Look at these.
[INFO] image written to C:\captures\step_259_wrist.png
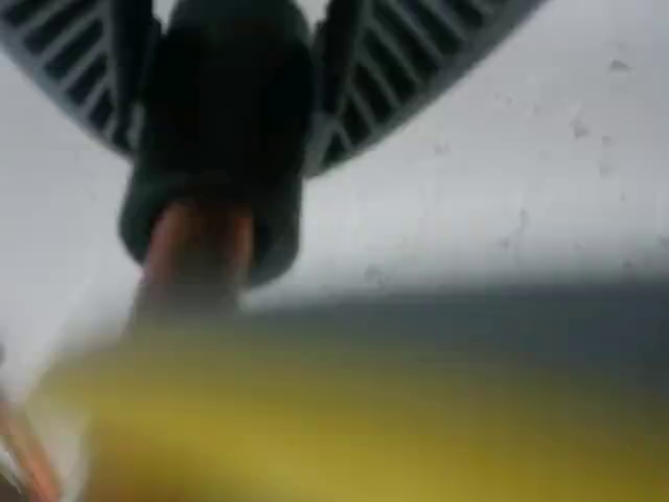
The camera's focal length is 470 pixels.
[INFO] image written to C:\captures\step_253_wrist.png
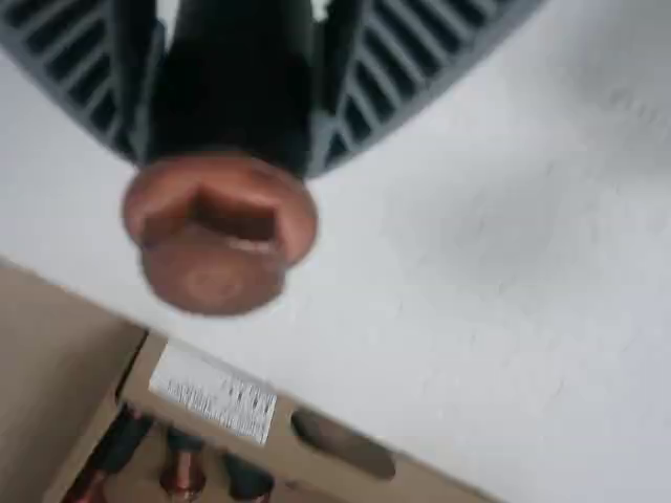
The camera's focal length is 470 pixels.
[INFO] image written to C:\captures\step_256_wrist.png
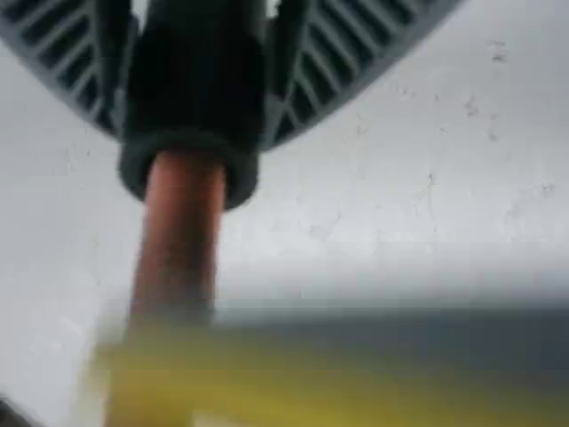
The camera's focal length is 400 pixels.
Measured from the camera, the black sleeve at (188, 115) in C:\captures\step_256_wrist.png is 5.1cm away.
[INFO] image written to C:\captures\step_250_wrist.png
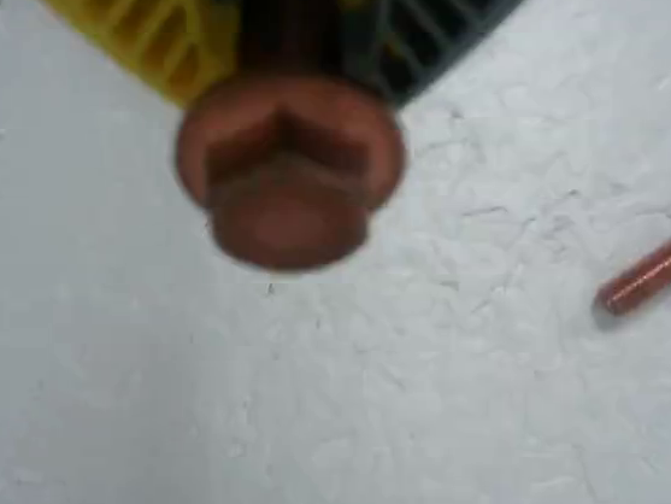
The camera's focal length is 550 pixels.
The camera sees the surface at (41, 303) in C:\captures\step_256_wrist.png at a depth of 27.0cm.
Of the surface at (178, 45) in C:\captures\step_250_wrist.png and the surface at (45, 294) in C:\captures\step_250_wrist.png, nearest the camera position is the surface at (178, 45) in C:\captures\step_250_wrist.png.
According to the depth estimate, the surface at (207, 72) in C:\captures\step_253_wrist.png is 10.7cm from the camera.
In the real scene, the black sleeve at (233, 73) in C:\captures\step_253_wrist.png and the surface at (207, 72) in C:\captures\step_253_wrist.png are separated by 0.6cm, point to point.
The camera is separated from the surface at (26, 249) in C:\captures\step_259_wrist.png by 28.0cm.
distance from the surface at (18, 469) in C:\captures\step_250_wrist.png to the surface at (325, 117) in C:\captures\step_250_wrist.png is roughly 30.2cm
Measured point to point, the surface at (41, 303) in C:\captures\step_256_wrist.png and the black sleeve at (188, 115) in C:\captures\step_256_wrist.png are 27.4cm apart.
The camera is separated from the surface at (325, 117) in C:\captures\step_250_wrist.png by 6.5cm.
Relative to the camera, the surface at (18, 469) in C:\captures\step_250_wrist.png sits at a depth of 28.2cm.
